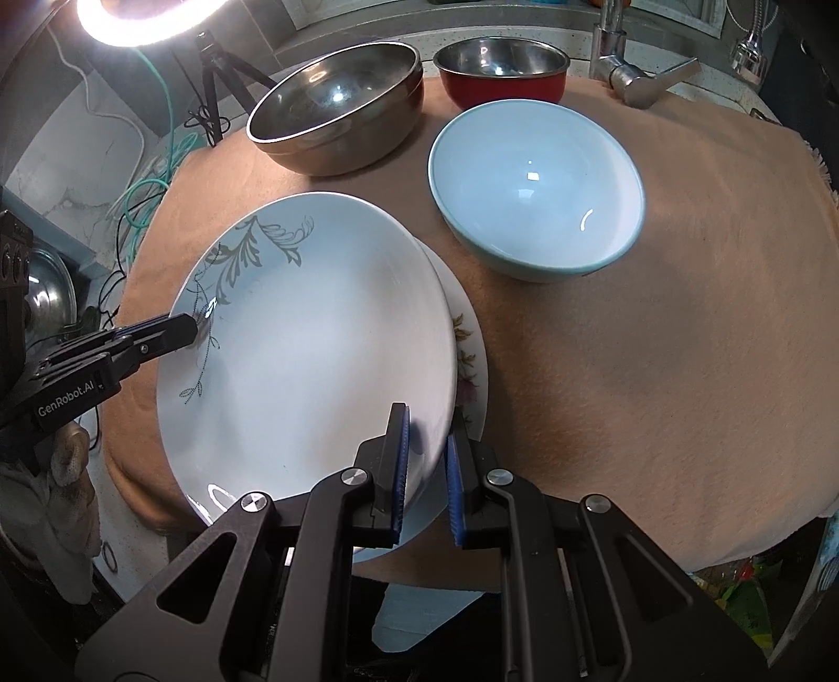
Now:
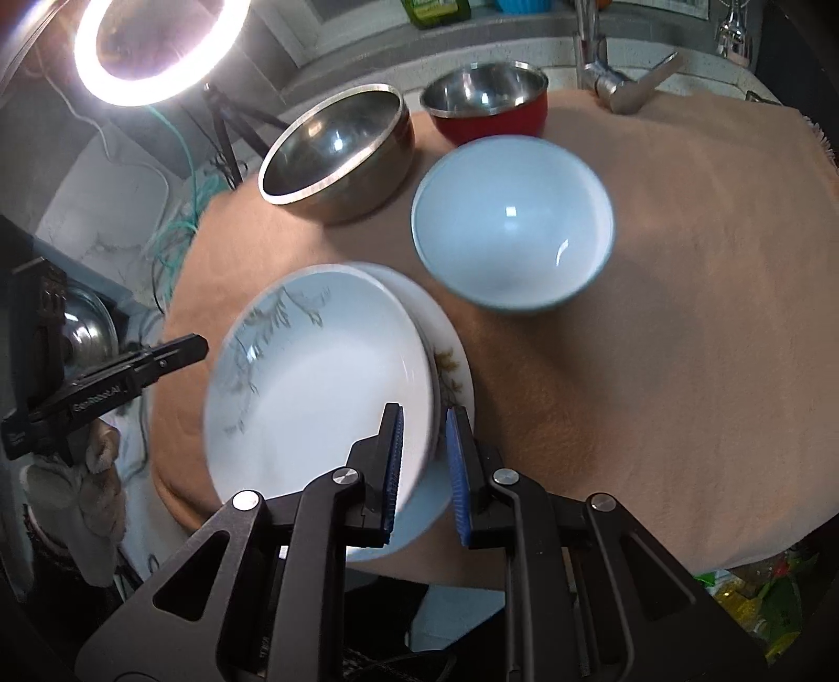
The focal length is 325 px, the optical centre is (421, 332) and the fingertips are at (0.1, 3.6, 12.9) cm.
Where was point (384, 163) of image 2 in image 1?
[388, 117]
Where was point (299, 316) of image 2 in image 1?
[272, 252]
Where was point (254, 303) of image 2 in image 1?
[219, 239]
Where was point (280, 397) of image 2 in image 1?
[245, 357]
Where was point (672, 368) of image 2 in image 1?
[684, 354]
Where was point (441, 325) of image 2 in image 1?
[450, 286]
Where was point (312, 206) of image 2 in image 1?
[303, 152]
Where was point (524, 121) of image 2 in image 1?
[542, 94]
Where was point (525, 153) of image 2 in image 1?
[550, 118]
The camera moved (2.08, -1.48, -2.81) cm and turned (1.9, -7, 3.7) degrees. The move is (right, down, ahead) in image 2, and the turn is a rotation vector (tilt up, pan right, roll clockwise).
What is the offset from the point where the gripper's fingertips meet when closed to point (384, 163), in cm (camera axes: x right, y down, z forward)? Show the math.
Match in image 1: (388, 117)
Lens distortion: too large to triangulate
Depth by eye ~ 21.2 cm
Right of the camera ~ -2.6 cm
Down from the camera ~ -12.2 cm
From the fingertips = (right, down, depth) - fingertips = (-2.6, -12.2, 21.2) - (0.1, 3.6, 12.9) = (-2.7, -15.8, 8.3) cm
Between the fingers? no
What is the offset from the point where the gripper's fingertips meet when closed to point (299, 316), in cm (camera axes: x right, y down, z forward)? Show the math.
Match in image 1: (272, 252)
Lens distortion: too large to triangulate
Depth by eye ~ 22.5 cm
Right of the camera ~ -8.9 cm
Down from the camera ~ -1.2 cm
From the fingertips = (right, down, depth) - fingertips = (-8.9, -1.2, 22.5) - (0.1, 3.6, 12.9) = (-9.0, -4.8, 9.6) cm
Between the fingers? no
